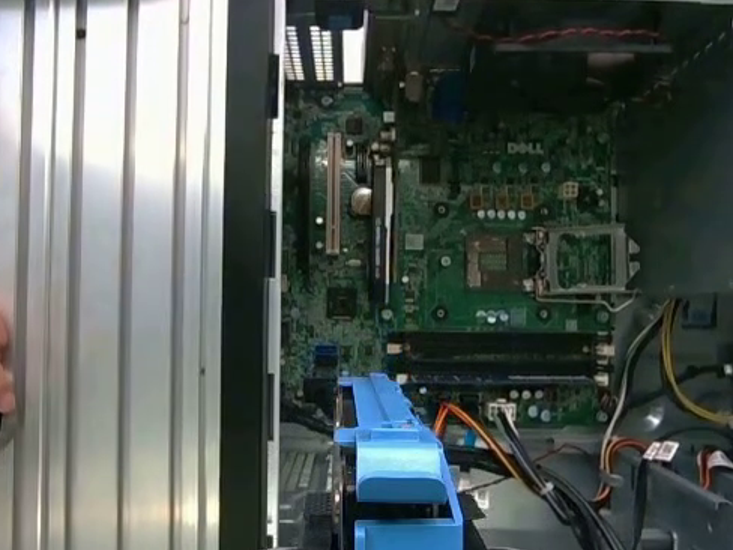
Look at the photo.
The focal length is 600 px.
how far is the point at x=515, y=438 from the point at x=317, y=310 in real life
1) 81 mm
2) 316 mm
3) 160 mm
3

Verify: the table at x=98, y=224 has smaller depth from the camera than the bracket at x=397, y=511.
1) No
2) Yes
1

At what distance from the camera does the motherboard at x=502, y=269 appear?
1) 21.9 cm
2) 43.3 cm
2

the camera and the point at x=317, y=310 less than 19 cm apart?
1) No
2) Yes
1

